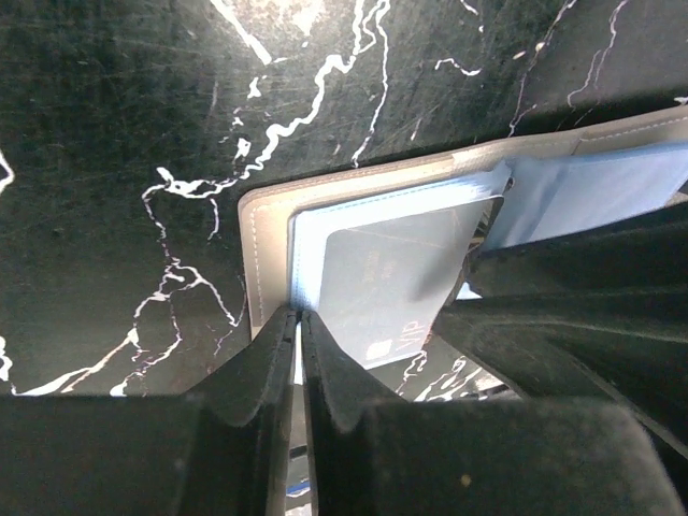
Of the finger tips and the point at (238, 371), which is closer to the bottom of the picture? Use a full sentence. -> The point at (238, 371) is closer to the bottom edge than the finger tips.
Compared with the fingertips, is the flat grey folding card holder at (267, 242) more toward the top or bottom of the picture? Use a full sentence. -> The flat grey folding card holder at (267, 242) is nearer the top of the picture than the fingertips.
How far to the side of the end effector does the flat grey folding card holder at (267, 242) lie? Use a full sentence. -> The left/right displacement of the flat grey folding card holder at (267, 242) relative to the tool tip is 0.7 centimetres to the left.
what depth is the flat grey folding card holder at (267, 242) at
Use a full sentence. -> From the lens, the flat grey folding card holder at (267, 242) is about 12.5 centimetres away.
